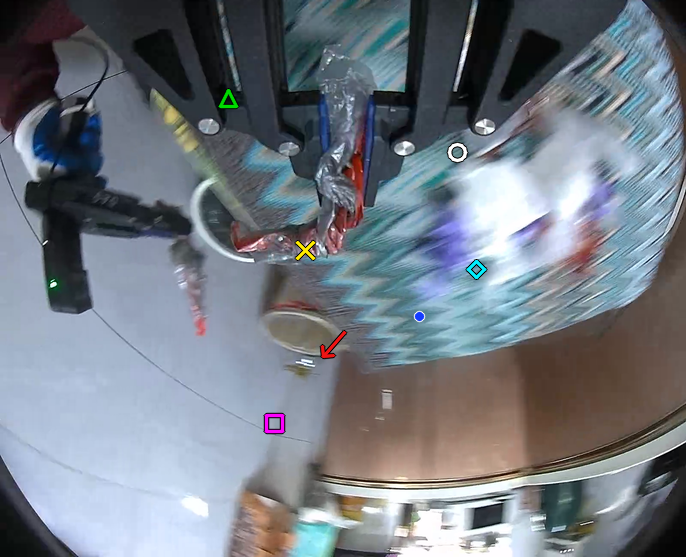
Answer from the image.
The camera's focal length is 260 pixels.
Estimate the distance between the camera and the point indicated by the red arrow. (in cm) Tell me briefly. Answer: Close to 112.4cm.
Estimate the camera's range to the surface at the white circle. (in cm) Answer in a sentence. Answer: I'd estimate 19.9cm.
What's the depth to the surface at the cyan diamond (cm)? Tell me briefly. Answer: Estimated at 29.1cm.
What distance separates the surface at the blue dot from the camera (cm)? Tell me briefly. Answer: Maybe 37.1cm.
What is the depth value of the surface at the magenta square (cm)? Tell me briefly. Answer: Looks like 87.1cm.
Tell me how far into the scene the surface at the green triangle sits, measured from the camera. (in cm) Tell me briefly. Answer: Somewhere near 6.2cm.
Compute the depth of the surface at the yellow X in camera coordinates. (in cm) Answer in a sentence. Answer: I'd estimate 13.6cm.
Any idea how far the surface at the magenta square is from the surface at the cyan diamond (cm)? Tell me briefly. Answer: Somewhere around 94.4cm.
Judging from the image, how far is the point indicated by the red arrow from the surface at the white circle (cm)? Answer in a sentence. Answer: My estimate is 106.7cm.
